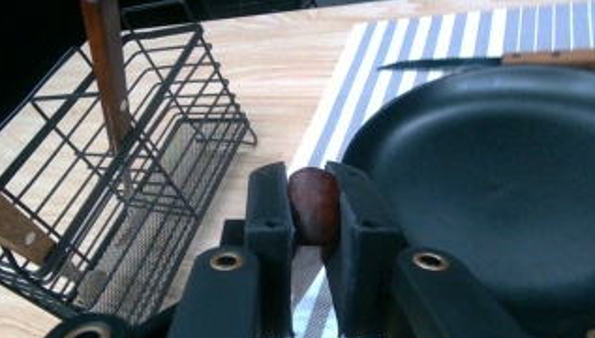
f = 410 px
Is distance camera to the black pan located at <515, 181> smaller than 60 centimetres?
=> yep
Where along the depth axis is point <154, 282>, counting from the camera? Round it. Don't use digits.
=> thirty centimetres
I want to know how far point <25, 153> is from the camera. Round it. Don't use digits.
=> twenty-five centimetres
Is point <496, 102> at a shallower depth than point <346, 250>?
=> nope
